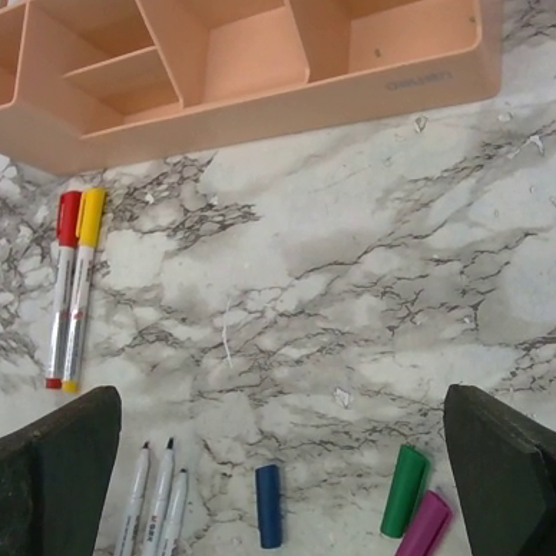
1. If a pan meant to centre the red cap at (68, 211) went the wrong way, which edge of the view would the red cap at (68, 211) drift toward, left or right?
Left.
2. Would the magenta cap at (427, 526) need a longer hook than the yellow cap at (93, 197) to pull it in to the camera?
No.
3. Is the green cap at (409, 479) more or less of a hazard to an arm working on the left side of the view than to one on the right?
Less.
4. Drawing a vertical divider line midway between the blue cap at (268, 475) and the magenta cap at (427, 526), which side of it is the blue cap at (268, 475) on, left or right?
Left.
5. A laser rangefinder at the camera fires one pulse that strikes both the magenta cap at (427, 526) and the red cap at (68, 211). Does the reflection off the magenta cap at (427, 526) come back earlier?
Yes.
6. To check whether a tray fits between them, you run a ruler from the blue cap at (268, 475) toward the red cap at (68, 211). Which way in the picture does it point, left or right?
Left.
